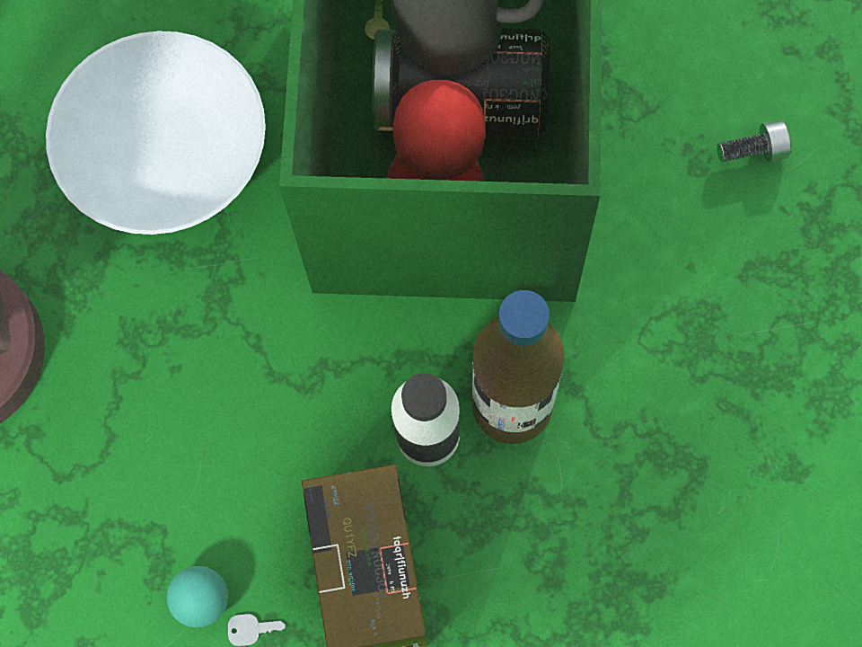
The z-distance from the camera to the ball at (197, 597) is 1062 mm.
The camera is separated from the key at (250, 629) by 1094 mm.
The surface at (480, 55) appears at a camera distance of 1106 mm.
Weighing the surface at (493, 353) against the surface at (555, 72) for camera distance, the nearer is the surface at (493, 353).
